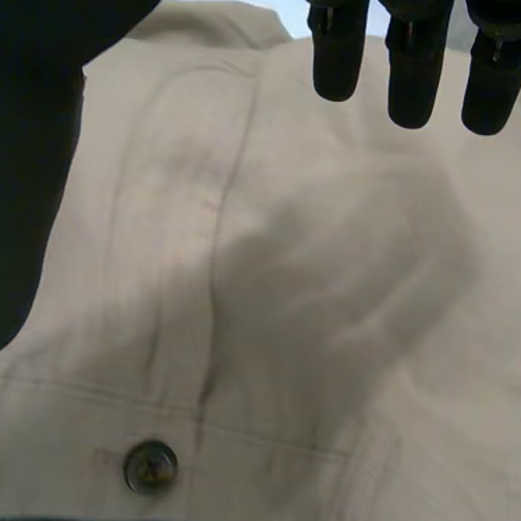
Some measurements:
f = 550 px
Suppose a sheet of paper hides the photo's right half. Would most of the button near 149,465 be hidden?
no
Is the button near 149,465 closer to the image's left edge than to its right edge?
yes
